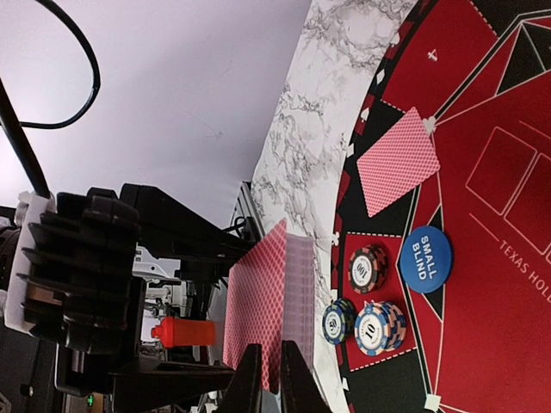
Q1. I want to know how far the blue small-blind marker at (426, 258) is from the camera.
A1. 0.188 meters.

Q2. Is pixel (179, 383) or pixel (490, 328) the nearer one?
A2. Pixel (179, 383).

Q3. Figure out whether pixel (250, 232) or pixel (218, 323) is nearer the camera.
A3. Pixel (250, 232).

